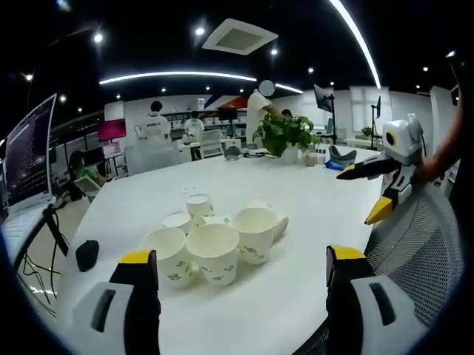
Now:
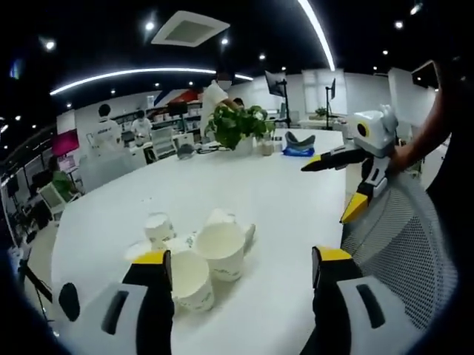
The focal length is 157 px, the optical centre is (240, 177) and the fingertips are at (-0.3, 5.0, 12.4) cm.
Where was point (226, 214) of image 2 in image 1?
[264, 203]
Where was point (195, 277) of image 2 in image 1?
[224, 244]
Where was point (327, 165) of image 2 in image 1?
[360, 174]
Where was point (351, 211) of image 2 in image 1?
[376, 213]
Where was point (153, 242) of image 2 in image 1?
[192, 217]
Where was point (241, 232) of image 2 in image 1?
[275, 216]
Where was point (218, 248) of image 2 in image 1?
[251, 225]
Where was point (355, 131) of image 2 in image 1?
[384, 140]
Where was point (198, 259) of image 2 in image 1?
[231, 231]
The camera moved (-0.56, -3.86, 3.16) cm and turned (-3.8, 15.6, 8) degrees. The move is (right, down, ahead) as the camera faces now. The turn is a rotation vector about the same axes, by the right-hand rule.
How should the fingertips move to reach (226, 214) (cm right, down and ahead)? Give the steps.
In image 1: (264, 203)
Lens distortion: small
With the camera's turn undone = (264, 203) rotated by (3.8, -15.6, -8) degrees = (224, 192)
Disparity in y = 192 - 214 = -22 px
Pixels from centre = 192 - 177 = 15 px
Depth = (focal length × move down - pixels from centre × move ahead) / disparity = (157 × (-3.86) - 15 × 3.16) / (-22) = (-606.02 - 47.4) / (-22) = -653.42 / (-22) = 29.7 cm
Right of the camera ≈ -2.8 cm
Down from the camera ≈ 7.2 cm
Offset = (right, down, depth) - fingertips = (-2.8, 7.2, 29.7) - (-0.3, 5.0, 12.4) = (-2.5, 2.2, 17.3) cm
Is that point where the fingertips would close? no
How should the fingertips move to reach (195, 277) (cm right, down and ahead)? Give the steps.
In image 1: (224, 244)
Lens distortion: too large to triangulate
Estimated depth ≈ 15.4 cm
Right of the camera ≈ -5.4 cm
Down from the camera ≈ 12.1 cm
Offset = (right, down, depth) - fingertips = (-5.4, 12.1, 15.4) - (-0.3, 5.0, 12.4) = (-5.1, 7.1, 3.0) cm
Is that point where the fingertips would close? no
